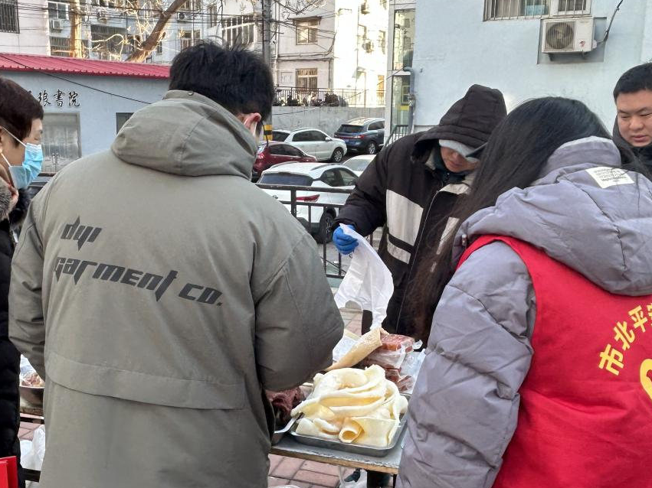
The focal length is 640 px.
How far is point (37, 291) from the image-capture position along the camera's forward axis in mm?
1649

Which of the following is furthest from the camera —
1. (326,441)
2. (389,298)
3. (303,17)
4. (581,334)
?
(303,17)

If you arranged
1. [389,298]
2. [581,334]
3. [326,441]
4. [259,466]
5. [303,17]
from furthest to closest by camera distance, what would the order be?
[303,17]
[389,298]
[326,441]
[259,466]
[581,334]

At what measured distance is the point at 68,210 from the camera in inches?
58.0

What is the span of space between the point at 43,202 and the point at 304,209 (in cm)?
944

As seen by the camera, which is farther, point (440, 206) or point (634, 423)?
point (440, 206)

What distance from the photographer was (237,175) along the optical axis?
148 cm

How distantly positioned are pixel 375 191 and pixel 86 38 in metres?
34.4

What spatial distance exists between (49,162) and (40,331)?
60.8ft

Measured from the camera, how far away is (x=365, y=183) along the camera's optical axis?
3240 mm

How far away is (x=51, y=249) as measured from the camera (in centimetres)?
150

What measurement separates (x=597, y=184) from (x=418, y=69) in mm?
13020

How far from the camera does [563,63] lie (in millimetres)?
12608

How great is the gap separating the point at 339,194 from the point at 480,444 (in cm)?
1107

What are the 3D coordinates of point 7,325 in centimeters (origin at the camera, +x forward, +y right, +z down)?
(197, -101, 26)

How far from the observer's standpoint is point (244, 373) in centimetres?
148

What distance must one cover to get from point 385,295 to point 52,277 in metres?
1.53

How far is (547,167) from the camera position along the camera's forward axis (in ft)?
4.72

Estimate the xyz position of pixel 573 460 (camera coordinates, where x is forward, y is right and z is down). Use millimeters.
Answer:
(1283, 488, 429)

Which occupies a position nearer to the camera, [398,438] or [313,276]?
[313,276]

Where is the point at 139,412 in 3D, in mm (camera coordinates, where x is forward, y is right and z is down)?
(1396, -413, 375)

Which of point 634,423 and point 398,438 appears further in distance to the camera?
point 398,438

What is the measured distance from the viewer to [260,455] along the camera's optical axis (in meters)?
1.57
